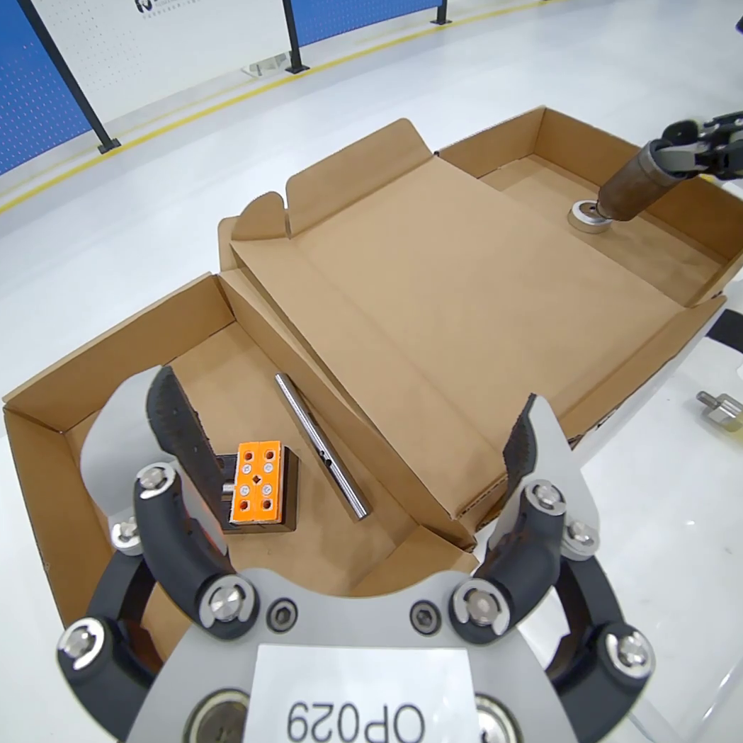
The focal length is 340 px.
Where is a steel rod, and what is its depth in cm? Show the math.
Location: (324, 445)
Edges: (278, 373), (366, 517)
Apparent size = sqrt((366 - 278)**2 + (517 - 373)**2) = 169 px
True size ~ 15.2 cm
Distance from the camera = focal length * true size / apparent size = 340 * 15.2 / 169 = 30.6 cm
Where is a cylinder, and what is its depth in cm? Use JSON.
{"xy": [632, 184], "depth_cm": 33.3}
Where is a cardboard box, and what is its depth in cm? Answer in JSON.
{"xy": [448, 281], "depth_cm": 30.6}
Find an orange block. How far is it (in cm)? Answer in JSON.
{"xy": [256, 483], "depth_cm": 23.7}
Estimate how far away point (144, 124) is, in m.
2.265
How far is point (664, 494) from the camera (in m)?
0.255
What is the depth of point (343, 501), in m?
0.272
